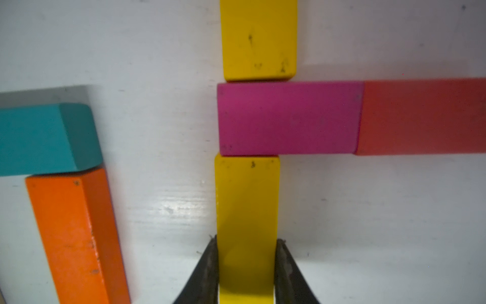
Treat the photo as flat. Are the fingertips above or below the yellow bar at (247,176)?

Below.

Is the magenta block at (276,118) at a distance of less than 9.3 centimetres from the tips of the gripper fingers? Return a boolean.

true

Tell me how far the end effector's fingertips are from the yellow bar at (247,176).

Roughly 4.4 centimetres.

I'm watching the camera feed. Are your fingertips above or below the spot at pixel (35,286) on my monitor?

Above.

